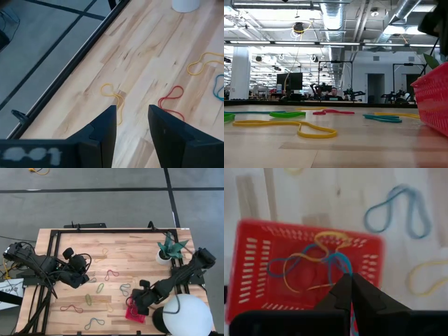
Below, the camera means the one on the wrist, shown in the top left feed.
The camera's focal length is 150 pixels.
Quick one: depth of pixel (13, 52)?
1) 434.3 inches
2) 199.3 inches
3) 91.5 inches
3) 91.5 inches

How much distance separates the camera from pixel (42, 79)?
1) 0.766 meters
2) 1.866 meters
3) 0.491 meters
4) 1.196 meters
2) 1.866 meters

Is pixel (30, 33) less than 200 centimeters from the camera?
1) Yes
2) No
2) No

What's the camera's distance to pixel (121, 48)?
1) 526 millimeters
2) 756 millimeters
1) 526 millimeters

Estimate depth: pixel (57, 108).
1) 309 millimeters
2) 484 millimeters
2) 484 millimeters

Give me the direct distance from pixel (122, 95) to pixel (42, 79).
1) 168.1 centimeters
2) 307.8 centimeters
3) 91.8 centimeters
1) 168.1 centimeters

